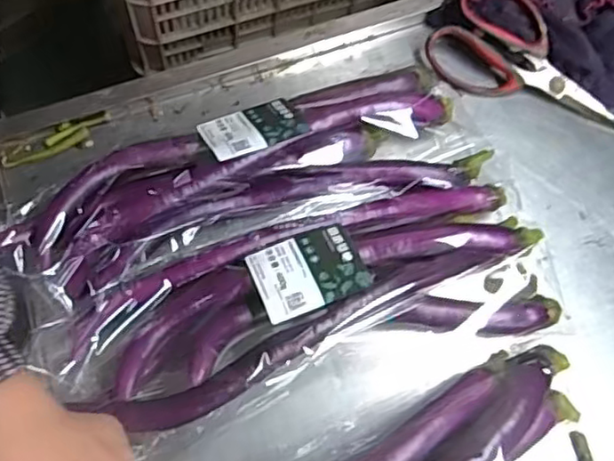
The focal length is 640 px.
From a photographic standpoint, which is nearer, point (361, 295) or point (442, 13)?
point (361, 295)

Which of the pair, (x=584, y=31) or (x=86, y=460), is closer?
(x=86, y=460)

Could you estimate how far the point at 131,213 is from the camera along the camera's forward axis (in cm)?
47.8

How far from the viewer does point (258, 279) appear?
47.6cm

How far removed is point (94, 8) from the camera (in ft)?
4.796

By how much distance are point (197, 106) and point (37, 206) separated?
0.566 feet

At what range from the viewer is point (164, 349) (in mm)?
469

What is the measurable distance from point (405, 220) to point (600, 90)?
22.7cm

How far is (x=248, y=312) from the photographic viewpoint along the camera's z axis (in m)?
0.490

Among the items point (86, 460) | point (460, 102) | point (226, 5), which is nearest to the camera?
point (86, 460)

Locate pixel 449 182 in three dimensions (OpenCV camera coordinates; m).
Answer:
(0.116, -0.041, 0.544)

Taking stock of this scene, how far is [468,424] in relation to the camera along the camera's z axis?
1.538 feet

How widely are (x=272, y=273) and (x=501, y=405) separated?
184 mm

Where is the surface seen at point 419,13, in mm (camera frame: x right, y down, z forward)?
(106, -208, 609)

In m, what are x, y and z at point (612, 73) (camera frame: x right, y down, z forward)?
(0.273, -0.144, 0.597)

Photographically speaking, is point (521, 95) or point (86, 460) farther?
point (521, 95)

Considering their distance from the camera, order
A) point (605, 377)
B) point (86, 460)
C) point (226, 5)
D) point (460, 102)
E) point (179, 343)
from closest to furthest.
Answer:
point (86, 460)
point (179, 343)
point (605, 377)
point (460, 102)
point (226, 5)

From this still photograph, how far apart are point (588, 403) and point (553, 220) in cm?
14.9

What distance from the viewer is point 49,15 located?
1.453 metres

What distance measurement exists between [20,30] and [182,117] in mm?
1135

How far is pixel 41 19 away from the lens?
4.764 feet

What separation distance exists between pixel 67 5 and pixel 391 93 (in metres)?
1.180

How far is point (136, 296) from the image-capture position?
0.477m
